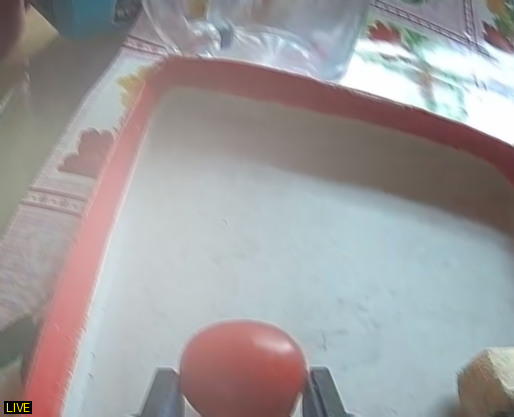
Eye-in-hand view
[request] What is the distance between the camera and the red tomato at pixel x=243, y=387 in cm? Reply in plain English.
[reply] 10 centimetres or so.
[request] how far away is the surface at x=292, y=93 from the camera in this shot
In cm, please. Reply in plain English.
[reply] Maybe 20 centimetres.
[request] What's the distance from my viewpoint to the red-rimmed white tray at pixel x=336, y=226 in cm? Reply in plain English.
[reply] It's roughly 18 centimetres from the lens.
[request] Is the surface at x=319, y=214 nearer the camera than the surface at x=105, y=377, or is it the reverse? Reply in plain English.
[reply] The surface at x=105, y=377 is nearer the lens.
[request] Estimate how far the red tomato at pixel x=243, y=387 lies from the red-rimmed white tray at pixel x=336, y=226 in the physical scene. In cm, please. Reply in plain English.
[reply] Around 10 centimetres, point to point.
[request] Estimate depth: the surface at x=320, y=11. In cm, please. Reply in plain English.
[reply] The depth is 20 centimetres.
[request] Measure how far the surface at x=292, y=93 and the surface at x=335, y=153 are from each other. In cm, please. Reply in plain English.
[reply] I'd say 3 centimetres.
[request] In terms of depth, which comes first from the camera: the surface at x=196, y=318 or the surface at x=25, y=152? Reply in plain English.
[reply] The surface at x=196, y=318 is the nearer one.
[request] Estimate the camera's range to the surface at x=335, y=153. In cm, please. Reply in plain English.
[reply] Depth: 21 centimetres.
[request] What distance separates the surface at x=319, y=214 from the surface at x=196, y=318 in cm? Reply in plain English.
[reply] I'd say 7 centimetres.
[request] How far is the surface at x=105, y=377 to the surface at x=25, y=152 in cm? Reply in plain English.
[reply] Roughly 12 centimetres in a straight line.
